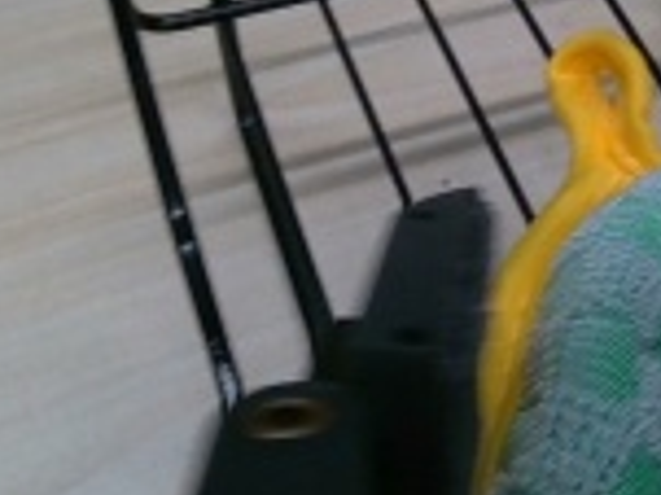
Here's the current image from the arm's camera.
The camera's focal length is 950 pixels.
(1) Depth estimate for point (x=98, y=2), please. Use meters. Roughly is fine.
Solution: The camera sees point (x=98, y=2) at a depth of 0.23 m.
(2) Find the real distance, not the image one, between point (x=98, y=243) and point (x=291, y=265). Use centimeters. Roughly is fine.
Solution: The distance of point (x=98, y=243) from point (x=291, y=265) is about 4 cm.
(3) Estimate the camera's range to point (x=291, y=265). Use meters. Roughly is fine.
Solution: Point (x=291, y=265) has a depth from the camera of 0.19 m.
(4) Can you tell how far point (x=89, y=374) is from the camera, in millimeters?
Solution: The distance from the camera to point (x=89, y=374) is 181 mm.
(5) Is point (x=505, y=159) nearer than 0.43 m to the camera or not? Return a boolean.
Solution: True
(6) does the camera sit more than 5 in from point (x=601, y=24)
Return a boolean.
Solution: True
